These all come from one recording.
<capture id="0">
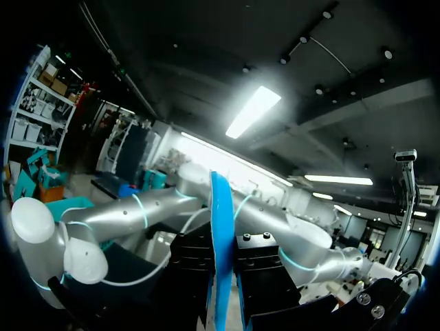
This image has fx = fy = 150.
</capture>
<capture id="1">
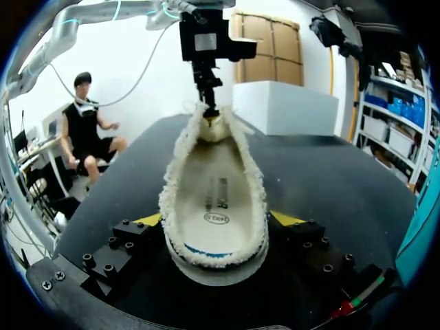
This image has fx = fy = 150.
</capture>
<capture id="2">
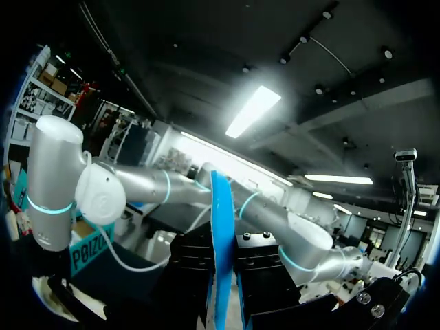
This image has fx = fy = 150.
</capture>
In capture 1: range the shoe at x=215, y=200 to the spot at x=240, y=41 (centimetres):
20
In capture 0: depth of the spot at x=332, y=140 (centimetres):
268
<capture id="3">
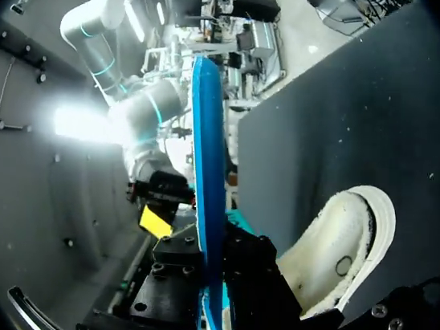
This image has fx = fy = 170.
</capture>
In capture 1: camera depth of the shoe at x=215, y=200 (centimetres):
11
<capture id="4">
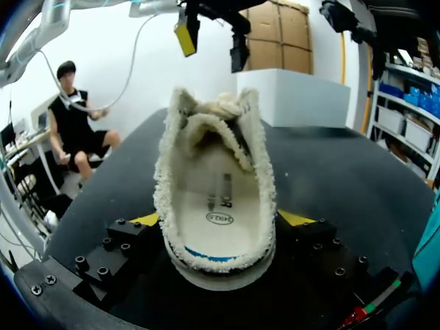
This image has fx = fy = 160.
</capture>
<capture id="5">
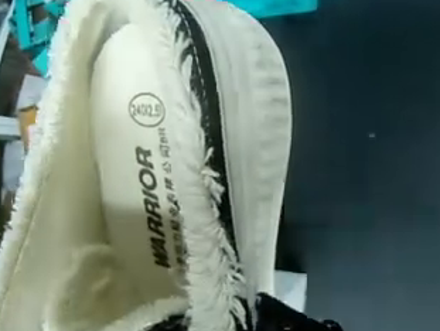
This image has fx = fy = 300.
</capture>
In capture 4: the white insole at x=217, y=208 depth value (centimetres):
10
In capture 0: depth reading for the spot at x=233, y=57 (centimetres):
204
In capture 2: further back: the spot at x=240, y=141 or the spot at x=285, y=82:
spot at x=240, y=141
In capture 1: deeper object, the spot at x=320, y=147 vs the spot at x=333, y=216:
spot at x=320, y=147
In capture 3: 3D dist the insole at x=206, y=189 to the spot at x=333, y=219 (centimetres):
12
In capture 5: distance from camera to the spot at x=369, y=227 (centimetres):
34
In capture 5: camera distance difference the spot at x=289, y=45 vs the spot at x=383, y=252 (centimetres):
8
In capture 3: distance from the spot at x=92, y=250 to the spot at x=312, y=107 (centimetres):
420
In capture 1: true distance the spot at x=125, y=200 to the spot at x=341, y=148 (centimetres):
49
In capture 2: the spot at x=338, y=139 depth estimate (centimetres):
252
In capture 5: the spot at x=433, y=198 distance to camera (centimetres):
30
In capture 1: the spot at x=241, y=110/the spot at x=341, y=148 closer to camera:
spot at x=341, y=148
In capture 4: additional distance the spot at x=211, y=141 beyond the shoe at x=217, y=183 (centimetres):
3
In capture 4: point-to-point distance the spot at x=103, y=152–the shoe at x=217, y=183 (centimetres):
149
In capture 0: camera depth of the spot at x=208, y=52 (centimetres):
209
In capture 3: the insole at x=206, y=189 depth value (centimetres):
7
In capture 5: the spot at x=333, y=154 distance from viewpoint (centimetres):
37
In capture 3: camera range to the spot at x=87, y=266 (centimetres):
226
